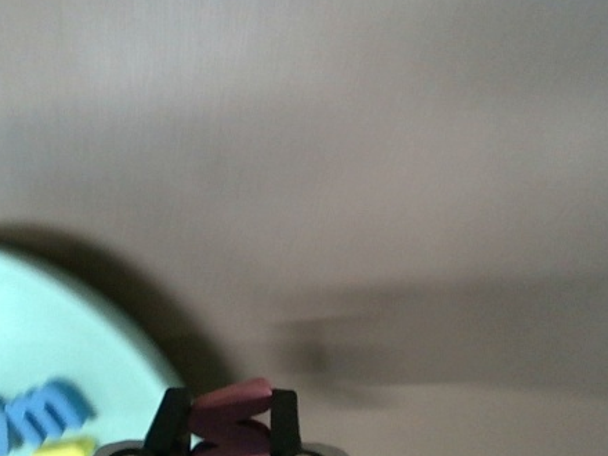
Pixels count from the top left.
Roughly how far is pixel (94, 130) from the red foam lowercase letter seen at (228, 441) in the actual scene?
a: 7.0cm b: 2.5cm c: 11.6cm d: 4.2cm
c
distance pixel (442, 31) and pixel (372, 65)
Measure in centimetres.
2.1cm
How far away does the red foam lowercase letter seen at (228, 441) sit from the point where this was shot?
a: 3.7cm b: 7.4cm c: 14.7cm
c
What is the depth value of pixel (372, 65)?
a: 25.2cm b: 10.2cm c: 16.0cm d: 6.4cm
c
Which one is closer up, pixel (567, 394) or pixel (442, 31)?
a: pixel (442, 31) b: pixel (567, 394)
a
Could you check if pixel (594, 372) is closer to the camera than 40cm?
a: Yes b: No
a
